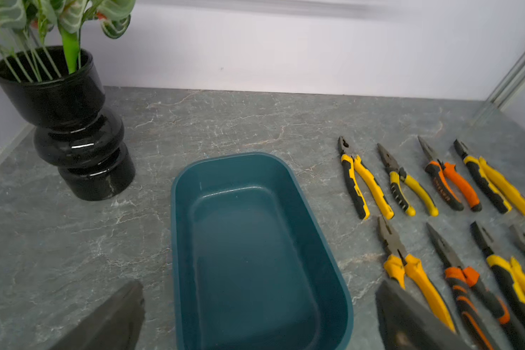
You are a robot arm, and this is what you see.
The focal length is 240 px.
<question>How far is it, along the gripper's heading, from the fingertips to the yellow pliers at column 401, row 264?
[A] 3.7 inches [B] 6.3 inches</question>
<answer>[B]</answer>
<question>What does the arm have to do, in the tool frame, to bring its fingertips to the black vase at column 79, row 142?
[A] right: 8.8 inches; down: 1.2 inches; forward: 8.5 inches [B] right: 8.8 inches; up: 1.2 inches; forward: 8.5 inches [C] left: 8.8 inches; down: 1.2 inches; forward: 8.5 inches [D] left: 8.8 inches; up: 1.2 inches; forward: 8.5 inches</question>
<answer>[C]</answer>
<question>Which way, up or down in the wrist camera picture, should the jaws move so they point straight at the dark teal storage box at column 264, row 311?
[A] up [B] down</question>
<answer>[B]</answer>
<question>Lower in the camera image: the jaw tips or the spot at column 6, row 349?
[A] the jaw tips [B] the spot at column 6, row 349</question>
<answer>[B]</answer>
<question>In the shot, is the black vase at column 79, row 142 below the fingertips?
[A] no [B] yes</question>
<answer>[A]</answer>
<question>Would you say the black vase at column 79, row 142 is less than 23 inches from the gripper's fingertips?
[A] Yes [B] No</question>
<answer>[A]</answer>
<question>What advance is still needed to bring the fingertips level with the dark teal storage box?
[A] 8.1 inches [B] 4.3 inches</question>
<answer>[B]</answer>
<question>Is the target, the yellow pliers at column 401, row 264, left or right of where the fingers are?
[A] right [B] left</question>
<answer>[A]</answer>
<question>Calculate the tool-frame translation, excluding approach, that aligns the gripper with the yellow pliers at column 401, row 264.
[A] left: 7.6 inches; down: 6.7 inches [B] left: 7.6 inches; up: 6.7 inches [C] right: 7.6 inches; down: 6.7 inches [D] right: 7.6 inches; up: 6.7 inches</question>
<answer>[C]</answer>
